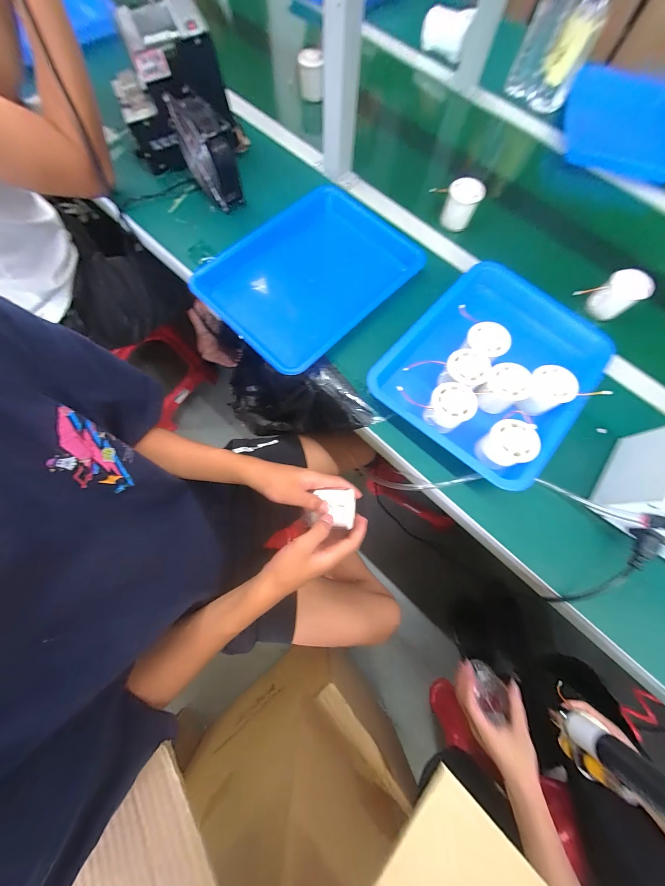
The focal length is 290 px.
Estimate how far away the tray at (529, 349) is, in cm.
43.8
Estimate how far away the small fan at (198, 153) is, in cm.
51.4
